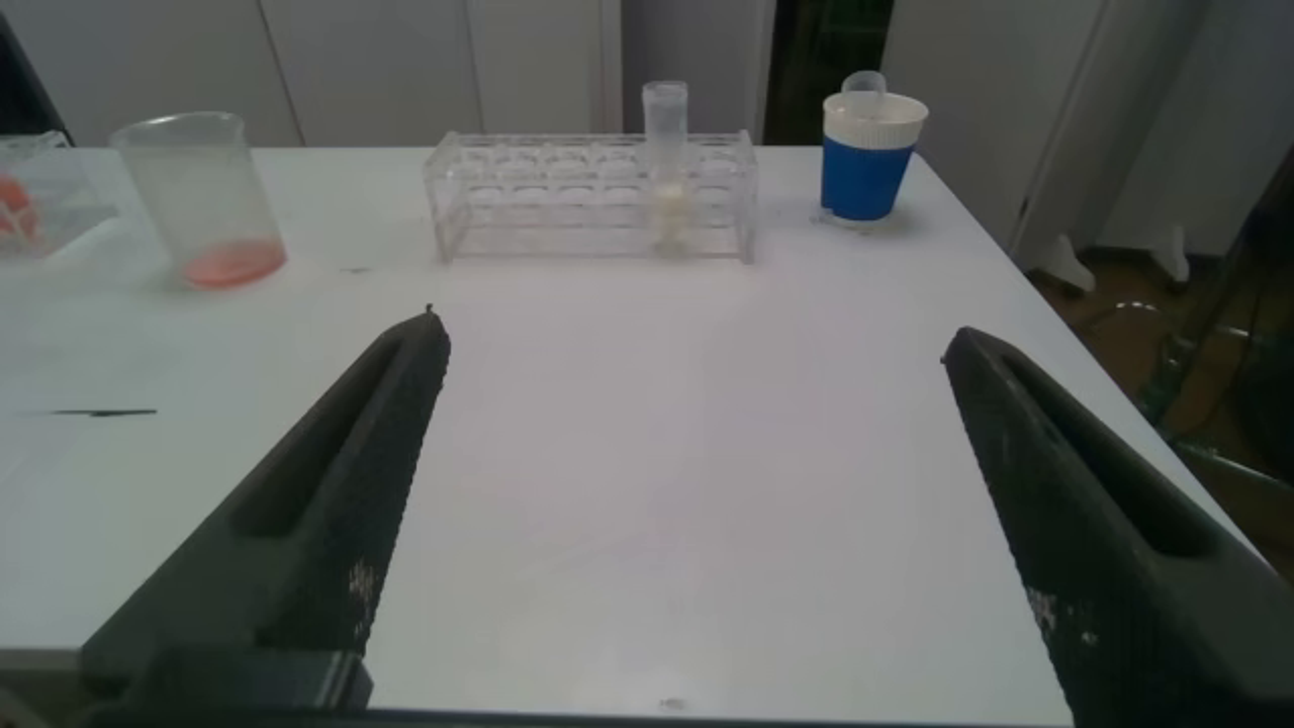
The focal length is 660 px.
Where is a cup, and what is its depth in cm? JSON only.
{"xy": [874, 120], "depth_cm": 49.6}
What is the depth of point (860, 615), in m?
0.272
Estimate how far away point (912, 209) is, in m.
0.565
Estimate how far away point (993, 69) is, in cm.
141.6
